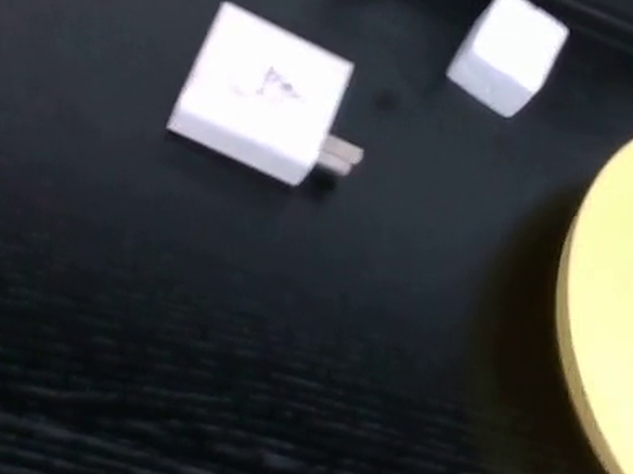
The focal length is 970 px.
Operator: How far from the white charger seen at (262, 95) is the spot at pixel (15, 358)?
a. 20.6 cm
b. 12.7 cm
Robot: b
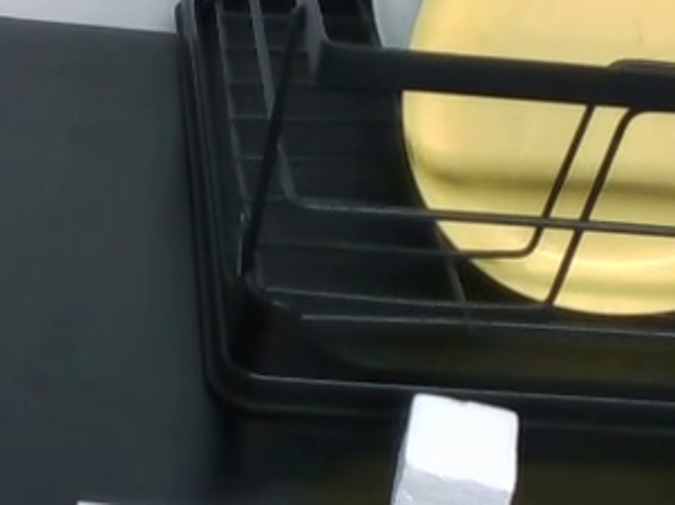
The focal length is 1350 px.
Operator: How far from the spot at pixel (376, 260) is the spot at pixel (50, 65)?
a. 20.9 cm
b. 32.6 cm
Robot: a
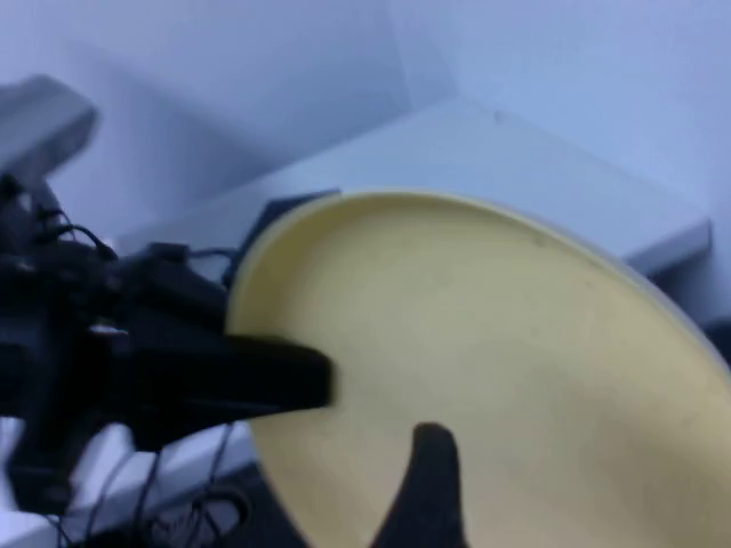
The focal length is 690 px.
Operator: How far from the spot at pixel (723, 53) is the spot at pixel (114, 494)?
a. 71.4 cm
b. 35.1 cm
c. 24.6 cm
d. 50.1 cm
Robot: a
